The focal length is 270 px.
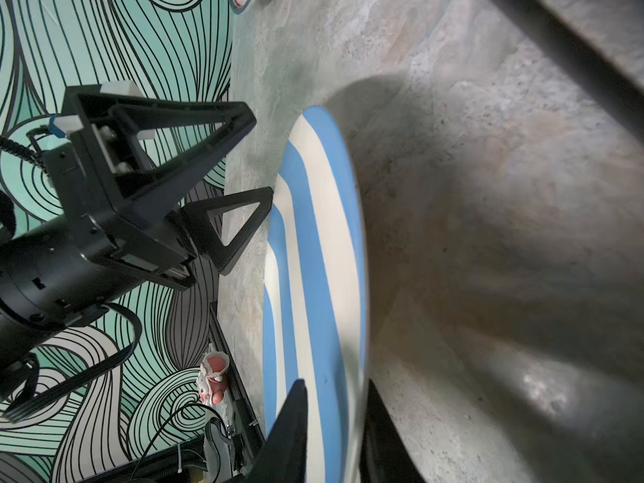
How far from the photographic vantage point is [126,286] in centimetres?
17.2

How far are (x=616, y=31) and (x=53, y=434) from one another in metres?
0.703

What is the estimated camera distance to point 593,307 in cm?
6.8

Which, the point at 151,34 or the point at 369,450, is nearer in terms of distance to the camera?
the point at 369,450

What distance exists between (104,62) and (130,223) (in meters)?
0.377

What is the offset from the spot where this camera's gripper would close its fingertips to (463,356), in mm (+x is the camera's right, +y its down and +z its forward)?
(50, -10, 4)

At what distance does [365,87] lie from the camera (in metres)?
0.141

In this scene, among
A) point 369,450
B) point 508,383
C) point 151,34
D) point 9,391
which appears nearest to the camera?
point 369,450

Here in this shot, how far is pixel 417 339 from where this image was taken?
0.381ft

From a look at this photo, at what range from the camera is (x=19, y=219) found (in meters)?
0.366

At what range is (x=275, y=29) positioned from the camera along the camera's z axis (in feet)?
0.795

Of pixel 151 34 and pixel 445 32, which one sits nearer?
pixel 445 32

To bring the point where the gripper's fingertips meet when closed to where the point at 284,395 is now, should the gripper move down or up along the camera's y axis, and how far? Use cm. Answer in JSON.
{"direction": "down", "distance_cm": 4.4}

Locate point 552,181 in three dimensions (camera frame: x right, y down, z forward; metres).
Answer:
(0.066, -0.016, 0.075)

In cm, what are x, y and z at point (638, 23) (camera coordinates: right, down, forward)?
(7.4, -4.8, 6.0)

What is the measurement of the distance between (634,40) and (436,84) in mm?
55

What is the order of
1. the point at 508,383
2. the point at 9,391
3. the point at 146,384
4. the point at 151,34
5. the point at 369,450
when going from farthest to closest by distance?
the point at 146,384
the point at 151,34
the point at 9,391
the point at 508,383
the point at 369,450

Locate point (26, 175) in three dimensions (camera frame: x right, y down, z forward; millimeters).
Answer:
(-377, -79, 359)

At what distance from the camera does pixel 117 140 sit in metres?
0.132

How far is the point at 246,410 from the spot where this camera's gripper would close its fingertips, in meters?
0.275

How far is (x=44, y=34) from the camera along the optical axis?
1.078 feet

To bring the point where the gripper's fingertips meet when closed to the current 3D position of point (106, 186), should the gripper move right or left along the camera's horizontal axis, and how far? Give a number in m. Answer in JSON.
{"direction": "left", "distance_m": 0.092}

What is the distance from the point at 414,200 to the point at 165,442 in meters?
0.668

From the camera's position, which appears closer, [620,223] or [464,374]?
[620,223]

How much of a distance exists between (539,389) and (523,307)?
0.022 meters

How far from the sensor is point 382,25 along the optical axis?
0.429 feet

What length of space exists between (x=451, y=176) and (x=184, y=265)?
0.194 meters
